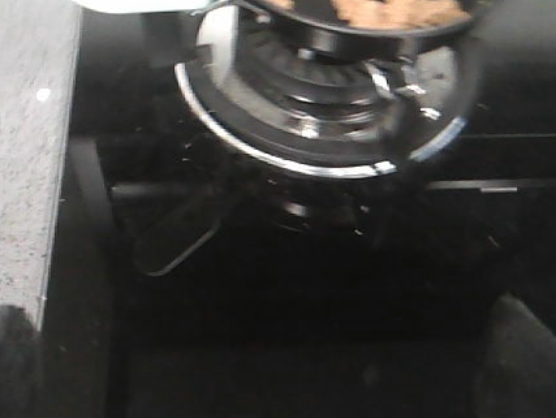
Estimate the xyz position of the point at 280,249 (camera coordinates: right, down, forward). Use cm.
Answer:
(0.1, 2.0, 31.7)

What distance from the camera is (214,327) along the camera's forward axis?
29.2 centimetres

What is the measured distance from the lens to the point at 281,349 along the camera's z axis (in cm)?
28.8

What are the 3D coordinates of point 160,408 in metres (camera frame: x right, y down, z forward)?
(-0.050, 0.084, 0.270)

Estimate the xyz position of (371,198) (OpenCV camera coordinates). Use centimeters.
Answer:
(5.0, -0.5, 33.8)

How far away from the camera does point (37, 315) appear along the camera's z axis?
0.29 metres

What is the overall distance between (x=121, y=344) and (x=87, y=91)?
15.6cm

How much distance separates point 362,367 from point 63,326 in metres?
0.14

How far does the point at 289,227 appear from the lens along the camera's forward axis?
12.77 inches

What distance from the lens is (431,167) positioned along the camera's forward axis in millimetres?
352

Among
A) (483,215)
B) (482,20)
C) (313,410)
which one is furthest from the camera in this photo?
(483,215)

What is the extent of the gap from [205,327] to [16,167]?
0.14 m

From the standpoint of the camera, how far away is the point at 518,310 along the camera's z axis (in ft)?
0.31

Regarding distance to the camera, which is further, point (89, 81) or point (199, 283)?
point (89, 81)

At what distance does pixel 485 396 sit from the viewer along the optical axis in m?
0.10

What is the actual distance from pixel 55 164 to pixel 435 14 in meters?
0.21

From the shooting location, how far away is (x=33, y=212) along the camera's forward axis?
1.058ft

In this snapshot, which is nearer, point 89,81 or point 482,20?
point 482,20

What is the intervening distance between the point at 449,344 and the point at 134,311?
0.15 m

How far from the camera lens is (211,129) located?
1.153ft

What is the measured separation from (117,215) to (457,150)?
0.19 m

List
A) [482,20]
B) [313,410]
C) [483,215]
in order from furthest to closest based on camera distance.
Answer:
[483,215] → [482,20] → [313,410]
